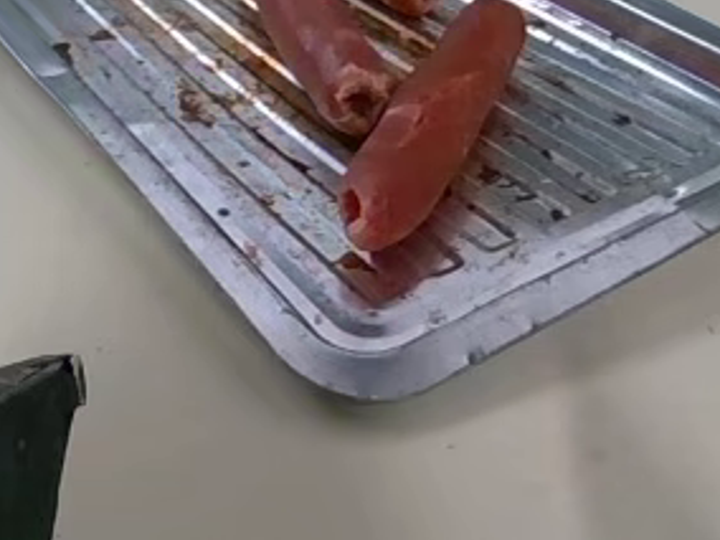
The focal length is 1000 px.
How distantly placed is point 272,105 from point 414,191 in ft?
0.19

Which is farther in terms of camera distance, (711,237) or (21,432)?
(711,237)

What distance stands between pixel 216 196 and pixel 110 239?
2.0cm

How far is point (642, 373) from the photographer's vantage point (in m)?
0.15

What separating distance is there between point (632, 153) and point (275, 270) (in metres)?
0.08

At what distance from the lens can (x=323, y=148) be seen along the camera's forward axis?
0.20 m

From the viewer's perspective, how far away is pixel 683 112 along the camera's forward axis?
0.707ft

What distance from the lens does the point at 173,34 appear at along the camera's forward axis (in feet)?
0.77

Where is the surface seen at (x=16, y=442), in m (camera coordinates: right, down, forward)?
(-0.028, 0.014, 0.082)

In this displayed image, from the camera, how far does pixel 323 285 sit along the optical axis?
0.535 ft

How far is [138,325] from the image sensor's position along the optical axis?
0.16m

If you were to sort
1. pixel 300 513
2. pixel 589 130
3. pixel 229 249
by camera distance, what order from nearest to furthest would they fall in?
1. pixel 300 513
2. pixel 229 249
3. pixel 589 130

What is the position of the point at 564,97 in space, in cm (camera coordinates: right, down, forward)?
(4.5, -3.8, 22.1)

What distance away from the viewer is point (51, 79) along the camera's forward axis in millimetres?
199

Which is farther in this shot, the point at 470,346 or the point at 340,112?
the point at 340,112

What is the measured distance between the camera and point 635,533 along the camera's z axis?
13.1 centimetres

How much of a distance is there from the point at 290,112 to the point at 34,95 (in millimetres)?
53

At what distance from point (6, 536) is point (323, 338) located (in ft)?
0.24

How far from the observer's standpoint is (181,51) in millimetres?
227

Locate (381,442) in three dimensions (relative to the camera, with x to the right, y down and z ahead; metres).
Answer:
(0.003, 0.025, 0.142)

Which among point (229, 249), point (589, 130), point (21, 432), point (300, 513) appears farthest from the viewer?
point (589, 130)

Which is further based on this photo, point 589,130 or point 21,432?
point 589,130
